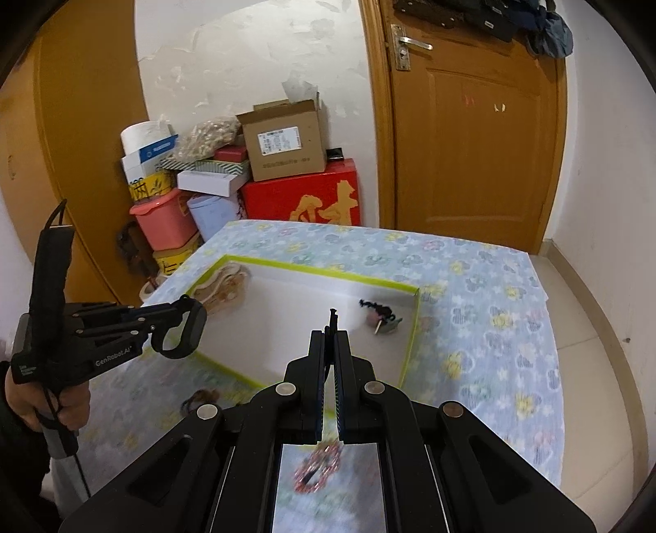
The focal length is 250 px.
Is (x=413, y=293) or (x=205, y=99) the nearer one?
(x=413, y=293)

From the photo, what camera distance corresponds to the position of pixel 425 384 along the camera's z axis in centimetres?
20.4

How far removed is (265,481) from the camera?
0.133ft

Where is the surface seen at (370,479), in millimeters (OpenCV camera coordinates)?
(34, 159, 146)

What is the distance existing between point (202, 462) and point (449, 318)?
10.67 inches

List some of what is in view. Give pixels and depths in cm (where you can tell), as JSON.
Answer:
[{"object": "tiled floor", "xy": [578, 322]}, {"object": "metal lever handle", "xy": [411, 42]}, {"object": "pale blue flowered cloth", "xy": [472, 304], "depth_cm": 26.5}, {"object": "wooden door", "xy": [476, 135], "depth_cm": 71.5}]

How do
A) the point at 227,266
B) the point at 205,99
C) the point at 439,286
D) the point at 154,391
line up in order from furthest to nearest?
1. the point at 205,99
2. the point at 227,266
3. the point at 439,286
4. the point at 154,391

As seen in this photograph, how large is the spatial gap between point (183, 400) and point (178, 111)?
1.067 metres

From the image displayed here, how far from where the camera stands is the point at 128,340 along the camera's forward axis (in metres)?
0.135

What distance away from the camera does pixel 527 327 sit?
8.68 inches

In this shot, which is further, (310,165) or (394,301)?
(310,165)

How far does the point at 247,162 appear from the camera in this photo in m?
0.736

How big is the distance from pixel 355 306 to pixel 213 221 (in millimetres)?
674

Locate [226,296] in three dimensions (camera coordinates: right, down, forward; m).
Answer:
(-0.127, 0.028, 0.303)

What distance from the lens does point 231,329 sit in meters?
0.282

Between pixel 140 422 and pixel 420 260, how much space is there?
1.361 ft

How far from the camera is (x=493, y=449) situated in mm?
43

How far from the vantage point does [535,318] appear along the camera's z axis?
8.90 inches
